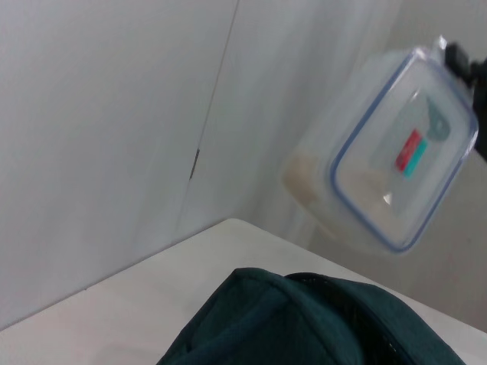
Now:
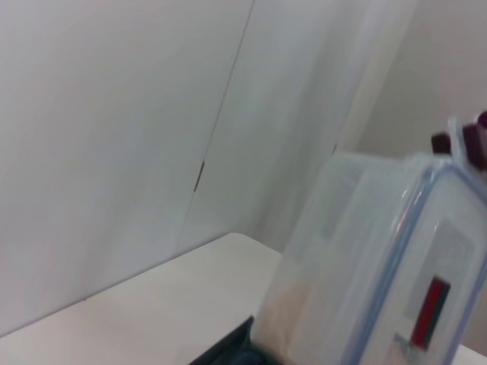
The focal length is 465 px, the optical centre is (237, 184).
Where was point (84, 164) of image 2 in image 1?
[79, 154]
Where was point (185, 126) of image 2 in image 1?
[178, 114]
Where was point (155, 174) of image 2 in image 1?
[150, 162]
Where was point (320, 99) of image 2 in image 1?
[313, 81]
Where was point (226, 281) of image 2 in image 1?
[225, 266]
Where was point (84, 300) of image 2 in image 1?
[85, 288]
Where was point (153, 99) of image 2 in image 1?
[145, 87]
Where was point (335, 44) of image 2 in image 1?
[327, 26]
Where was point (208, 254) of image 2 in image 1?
[207, 240]
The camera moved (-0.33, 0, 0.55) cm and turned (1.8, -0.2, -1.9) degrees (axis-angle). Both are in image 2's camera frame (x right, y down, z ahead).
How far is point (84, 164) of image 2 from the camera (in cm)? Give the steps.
Same point in image 1: (79, 154)
Lens distortion: small
Corrected for the turn = (79, 154) rotated by (-1.8, 0.2, 1.9) degrees = (82, 163)
Disparity in x = 82 - 84 = -2 px, too small to triangulate
Depth: about 41.5 cm
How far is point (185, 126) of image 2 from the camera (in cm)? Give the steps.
Same point in image 1: (178, 114)
Lens distortion: small
Corrected for the turn = (178, 114) rotated by (-1.8, 0.2, 1.9) degrees = (182, 127)
Disparity in x = 182 - 185 = -3 px, too small to triangulate
Depth: about 54.1 cm
